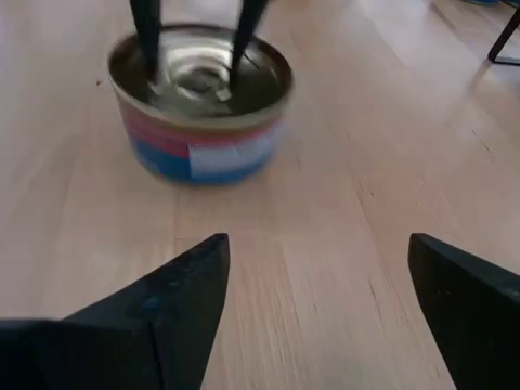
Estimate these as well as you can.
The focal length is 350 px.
The tin at (202,126) lies at roughly 147mm from the camera.
To fit around the tin at (202,126), the fingers should spread 74mm.
